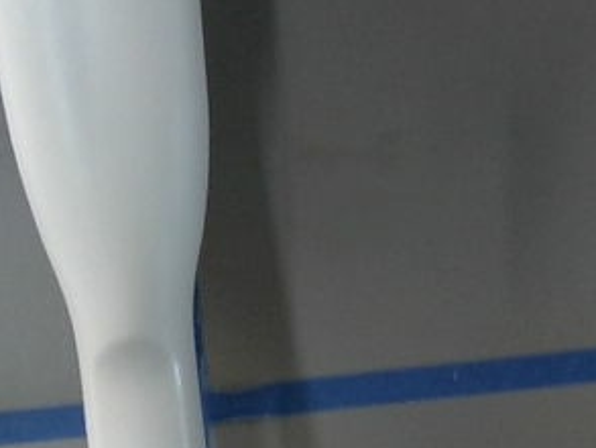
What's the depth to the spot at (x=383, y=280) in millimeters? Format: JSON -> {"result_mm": 247}
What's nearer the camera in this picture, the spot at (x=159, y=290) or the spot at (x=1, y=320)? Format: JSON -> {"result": "spot at (x=159, y=290)"}
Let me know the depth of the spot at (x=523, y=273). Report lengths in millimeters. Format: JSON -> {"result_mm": 253}
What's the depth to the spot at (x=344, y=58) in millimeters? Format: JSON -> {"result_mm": 229}
